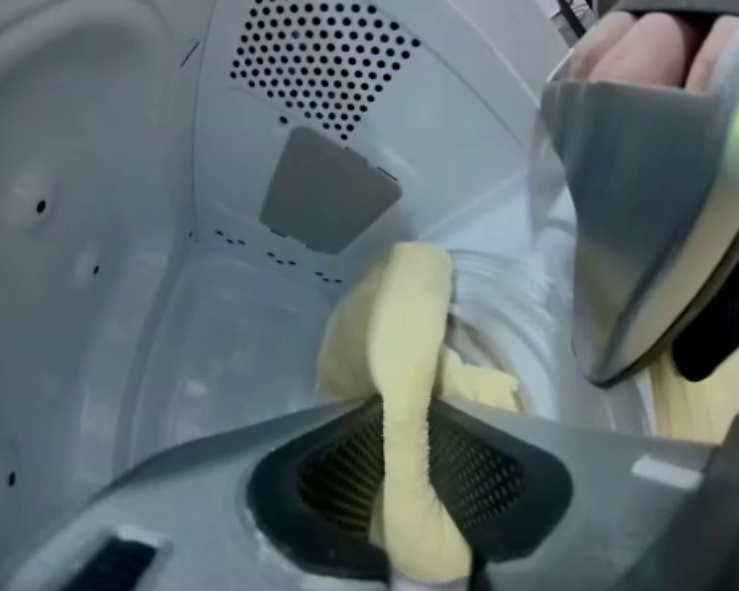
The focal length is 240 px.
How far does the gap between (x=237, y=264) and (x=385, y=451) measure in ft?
0.708

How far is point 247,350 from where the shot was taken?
0.755 feet

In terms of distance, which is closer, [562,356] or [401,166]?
[562,356]

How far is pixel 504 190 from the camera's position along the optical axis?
0.113m

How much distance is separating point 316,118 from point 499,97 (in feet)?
0.267

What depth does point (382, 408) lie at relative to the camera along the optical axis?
0.107 m

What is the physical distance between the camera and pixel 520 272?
0.357 ft

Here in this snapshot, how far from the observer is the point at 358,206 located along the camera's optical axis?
0.149 metres

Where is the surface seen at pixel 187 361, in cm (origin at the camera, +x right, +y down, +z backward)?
(-16.7, 6.1, -19.8)

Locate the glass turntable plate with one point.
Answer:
[527, 298]

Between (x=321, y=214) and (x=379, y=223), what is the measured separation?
0.132 ft

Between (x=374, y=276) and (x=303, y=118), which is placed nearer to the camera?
(x=303, y=118)

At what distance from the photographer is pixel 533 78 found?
5.9cm

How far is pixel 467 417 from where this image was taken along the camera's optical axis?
0.275 feet

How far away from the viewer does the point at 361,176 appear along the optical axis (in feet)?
0.412

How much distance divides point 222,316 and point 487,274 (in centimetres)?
23.4

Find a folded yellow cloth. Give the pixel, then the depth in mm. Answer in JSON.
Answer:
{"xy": [401, 338], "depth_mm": 117}

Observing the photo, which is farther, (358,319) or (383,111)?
(358,319)

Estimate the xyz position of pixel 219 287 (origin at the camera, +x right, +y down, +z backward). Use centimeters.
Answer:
(-14.9, -0.7, -22.8)
